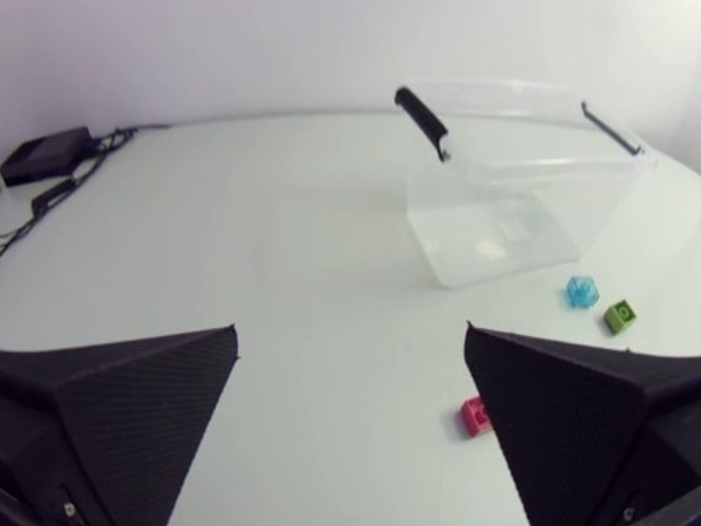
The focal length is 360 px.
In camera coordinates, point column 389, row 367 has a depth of 0.336 metres.
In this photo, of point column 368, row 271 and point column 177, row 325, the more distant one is point column 368, row 271.
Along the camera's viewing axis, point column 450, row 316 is 0.375 metres out.
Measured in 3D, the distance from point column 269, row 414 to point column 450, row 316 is 0.209 metres.
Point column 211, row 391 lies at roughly 0.088 metres from the camera.
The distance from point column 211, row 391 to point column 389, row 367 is 0.267 metres.
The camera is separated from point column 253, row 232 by 0.457 metres.
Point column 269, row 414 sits 0.301 metres from the camera.
